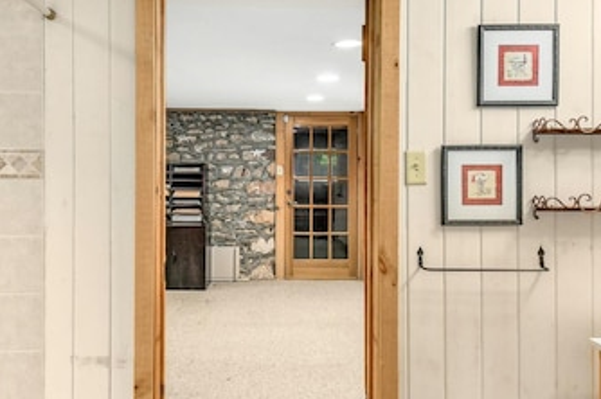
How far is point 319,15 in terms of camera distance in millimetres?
3613

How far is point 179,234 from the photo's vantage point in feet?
24.4

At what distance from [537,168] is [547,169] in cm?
4

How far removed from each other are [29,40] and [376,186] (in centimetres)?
132

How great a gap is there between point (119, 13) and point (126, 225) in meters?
0.74

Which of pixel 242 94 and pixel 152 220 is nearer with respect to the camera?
pixel 152 220

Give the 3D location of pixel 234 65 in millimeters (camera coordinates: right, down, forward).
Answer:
(-529, -1088, 5122)

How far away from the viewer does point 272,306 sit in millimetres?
6351

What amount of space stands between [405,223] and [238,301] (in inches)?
185

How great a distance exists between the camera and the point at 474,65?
7.14ft

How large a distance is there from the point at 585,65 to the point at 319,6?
1.66 metres

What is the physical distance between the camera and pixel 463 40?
7.15 feet

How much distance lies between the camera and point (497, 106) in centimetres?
216

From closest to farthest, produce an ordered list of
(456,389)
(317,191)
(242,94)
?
(456,389)
(242,94)
(317,191)

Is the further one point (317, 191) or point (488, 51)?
point (317, 191)

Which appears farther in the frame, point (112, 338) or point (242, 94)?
point (242, 94)

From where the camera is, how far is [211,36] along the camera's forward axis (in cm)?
420

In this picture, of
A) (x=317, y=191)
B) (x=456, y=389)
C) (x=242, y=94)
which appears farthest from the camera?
(x=317, y=191)

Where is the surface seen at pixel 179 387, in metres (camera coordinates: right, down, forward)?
(-0.77, 1.21, 3.91)

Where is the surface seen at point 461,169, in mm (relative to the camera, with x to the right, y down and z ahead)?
(568, -102, 2145)

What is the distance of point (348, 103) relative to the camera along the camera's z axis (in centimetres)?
726

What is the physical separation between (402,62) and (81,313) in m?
1.44

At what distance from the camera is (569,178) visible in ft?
7.06
